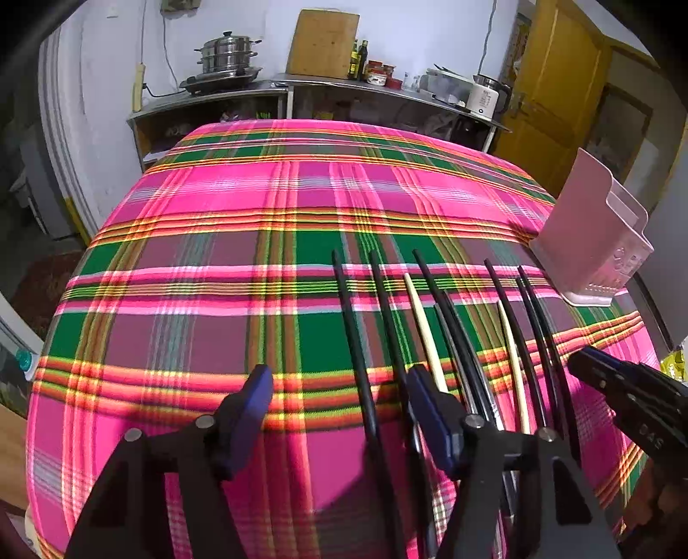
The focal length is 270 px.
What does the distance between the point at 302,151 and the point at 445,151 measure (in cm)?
28.1

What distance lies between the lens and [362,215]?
0.22 m

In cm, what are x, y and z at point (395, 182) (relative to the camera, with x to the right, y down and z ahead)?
(6.1, -13.4, 27.4)

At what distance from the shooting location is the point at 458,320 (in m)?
0.16

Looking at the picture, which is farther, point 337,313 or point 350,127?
point 350,127

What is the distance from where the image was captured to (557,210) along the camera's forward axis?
204 mm

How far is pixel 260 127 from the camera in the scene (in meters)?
0.37

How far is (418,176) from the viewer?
0.967ft

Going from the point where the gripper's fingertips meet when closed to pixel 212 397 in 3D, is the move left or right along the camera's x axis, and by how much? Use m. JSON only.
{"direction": "left", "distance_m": 0.065}

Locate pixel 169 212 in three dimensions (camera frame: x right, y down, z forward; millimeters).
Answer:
(-159, -81, 197)

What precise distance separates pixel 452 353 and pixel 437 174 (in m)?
0.27

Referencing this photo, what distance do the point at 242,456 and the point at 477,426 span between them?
7.6 centimetres

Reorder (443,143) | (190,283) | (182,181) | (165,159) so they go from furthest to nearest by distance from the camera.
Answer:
1. (443,143)
2. (165,159)
3. (182,181)
4. (190,283)

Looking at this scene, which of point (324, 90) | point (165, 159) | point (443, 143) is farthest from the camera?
point (324, 90)

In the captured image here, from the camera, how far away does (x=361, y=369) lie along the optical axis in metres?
0.14

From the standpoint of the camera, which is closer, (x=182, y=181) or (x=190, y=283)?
(x=190, y=283)

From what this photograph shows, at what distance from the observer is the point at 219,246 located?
0.585 ft

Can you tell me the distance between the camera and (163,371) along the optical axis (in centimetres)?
11.8

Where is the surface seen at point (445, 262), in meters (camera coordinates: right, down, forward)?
(0.084, -0.031, 0.200)

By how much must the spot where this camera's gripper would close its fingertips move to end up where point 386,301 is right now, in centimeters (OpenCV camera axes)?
(2.9, -3.4, 3.6)

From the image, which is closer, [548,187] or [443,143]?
[443,143]

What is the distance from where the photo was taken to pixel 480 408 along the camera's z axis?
128mm

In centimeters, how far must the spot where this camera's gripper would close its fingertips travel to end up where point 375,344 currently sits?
2.9

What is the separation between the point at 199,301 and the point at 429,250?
0.576 ft

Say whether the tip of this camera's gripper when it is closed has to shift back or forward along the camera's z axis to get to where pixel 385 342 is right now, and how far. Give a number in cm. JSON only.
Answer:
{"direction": "forward", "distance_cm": 2.0}

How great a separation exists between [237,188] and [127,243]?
118 millimetres

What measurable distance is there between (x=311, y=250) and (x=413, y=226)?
0.10 m
